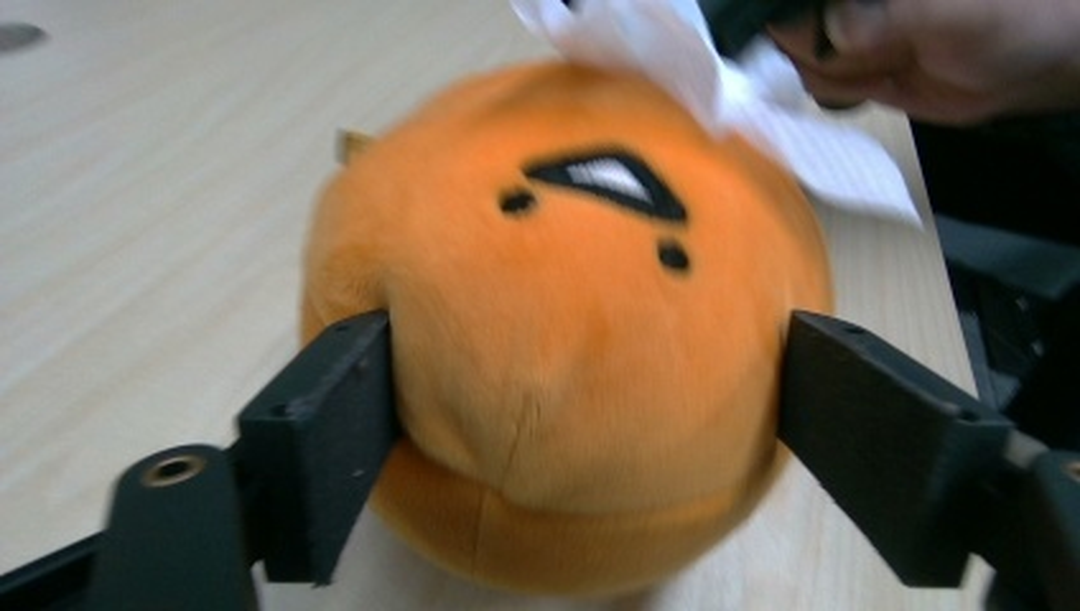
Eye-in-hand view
How wide does the hand have to open to take the plush ball at x=579, y=240?

3.3 inches

